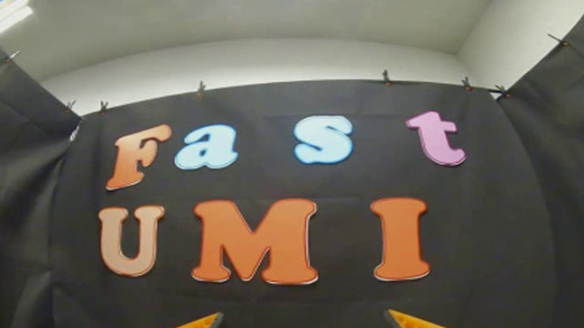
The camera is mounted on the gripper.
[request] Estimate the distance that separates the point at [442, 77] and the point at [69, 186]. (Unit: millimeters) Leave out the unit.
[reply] 2084
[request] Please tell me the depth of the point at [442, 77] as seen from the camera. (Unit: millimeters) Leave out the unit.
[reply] 1620
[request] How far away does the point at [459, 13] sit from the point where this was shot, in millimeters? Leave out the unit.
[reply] 1452
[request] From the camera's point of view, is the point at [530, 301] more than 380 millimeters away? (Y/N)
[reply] Y
